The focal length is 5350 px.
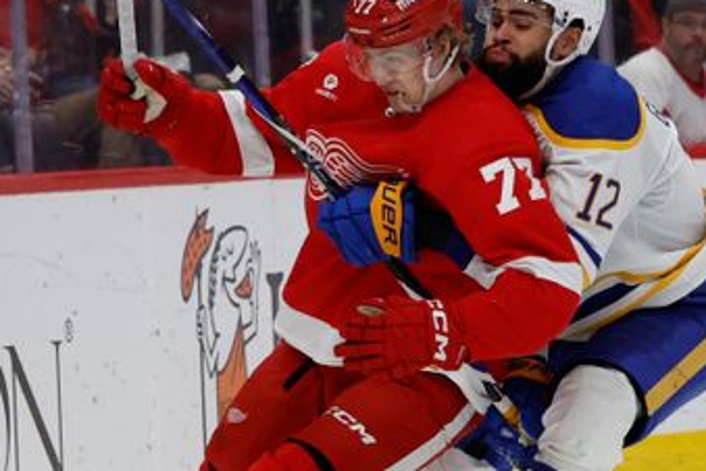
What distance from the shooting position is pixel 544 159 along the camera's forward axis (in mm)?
8281

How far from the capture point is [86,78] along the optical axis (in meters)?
11.3

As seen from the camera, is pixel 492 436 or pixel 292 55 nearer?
pixel 492 436

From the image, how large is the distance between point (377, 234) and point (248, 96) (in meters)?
0.47

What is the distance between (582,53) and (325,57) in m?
0.61

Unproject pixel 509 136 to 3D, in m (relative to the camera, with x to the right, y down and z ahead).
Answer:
(0.24, -0.15, 8.08)

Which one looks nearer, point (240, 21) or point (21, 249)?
point (21, 249)

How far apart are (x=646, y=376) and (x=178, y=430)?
2.75 m

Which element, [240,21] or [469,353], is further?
[240,21]

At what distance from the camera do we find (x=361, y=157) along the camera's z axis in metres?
8.46

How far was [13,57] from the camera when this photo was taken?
11.1 metres

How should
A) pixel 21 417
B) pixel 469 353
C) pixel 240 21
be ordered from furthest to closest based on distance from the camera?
pixel 240 21 → pixel 21 417 → pixel 469 353

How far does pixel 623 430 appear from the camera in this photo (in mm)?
8633

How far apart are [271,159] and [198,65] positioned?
3101mm

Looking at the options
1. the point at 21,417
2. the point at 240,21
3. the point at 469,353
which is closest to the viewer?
the point at 469,353

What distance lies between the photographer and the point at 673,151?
8687mm

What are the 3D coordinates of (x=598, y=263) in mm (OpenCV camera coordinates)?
(375, 43, 8181)

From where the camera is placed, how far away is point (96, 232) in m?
10.8

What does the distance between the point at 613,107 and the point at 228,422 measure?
94 centimetres

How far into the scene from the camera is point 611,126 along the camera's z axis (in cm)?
828

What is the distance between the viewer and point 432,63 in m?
8.23

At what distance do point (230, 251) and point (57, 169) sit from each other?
2.54ft

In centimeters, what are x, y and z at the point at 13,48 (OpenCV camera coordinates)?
(-70, -39, 1106)
